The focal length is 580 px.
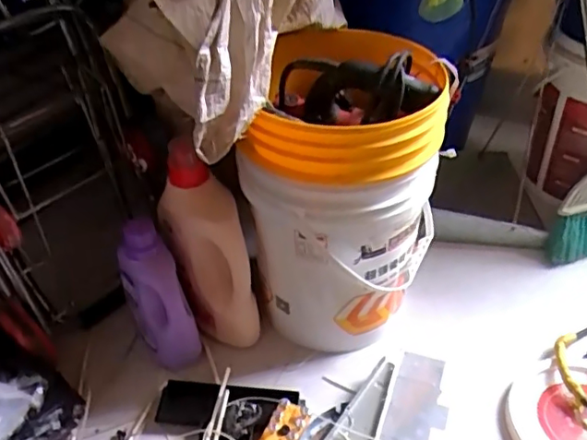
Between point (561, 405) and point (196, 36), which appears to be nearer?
point (196, 36)

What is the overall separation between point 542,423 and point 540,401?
3.6 centimetres

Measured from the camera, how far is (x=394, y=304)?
1.011m

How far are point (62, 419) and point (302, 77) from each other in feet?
1.925

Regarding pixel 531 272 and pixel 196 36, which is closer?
pixel 196 36

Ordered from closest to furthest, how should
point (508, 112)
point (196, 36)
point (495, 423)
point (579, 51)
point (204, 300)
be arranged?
point (196, 36), point (495, 423), point (204, 300), point (579, 51), point (508, 112)

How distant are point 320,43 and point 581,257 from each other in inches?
27.05

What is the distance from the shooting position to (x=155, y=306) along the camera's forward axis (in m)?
0.926

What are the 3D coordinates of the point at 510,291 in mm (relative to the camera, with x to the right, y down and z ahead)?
(413, 135, 1100)

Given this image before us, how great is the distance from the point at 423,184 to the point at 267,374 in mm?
426

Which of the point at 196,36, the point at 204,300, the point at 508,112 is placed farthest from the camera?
the point at 508,112

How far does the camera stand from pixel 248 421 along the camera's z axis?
2.872 feet

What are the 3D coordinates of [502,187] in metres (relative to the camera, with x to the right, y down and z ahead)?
(0.571, -0.088, 1.583)

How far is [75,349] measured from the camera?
926 millimetres

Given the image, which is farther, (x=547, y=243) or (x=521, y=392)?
(x=547, y=243)

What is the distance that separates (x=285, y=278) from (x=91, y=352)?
0.338 meters

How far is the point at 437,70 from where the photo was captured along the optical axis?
2.772 feet

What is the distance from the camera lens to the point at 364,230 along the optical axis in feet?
2.686

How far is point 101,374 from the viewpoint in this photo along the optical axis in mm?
947

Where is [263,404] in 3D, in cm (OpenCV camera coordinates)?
(-4.7, 28.8, 90.5)

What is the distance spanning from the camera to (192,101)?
0.703 meters

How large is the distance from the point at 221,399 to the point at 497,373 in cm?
44.8

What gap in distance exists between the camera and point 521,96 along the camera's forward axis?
1.241 metres
